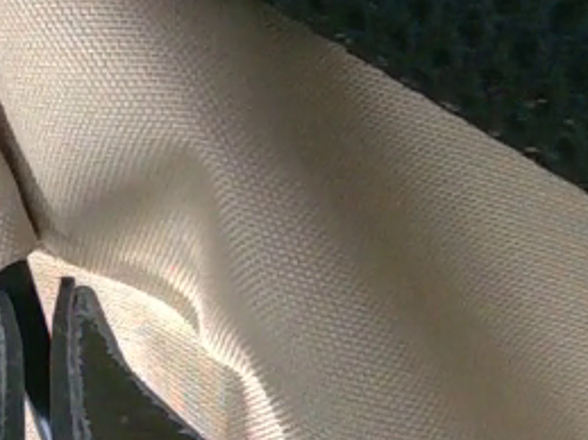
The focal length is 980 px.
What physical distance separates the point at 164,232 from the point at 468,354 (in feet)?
0.15

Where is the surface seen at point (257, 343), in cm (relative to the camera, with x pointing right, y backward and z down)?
(-0.6, -14.5, 1.8)

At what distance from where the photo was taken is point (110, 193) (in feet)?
0.47

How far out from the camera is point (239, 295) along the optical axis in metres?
0.14

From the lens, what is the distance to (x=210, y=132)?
136 mm

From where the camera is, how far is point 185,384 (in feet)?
0.52

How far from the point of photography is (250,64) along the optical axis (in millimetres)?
136

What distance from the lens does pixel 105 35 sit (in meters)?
0.13

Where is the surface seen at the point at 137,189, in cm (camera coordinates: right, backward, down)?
(-2.3, -14.0, -0.4)

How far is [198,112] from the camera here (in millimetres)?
135

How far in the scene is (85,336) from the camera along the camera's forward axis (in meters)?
0.12

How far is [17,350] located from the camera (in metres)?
0.11

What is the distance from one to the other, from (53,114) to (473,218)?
60 millimetres

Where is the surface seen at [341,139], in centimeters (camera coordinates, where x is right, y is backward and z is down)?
(0.6, -14.0, -1.1)
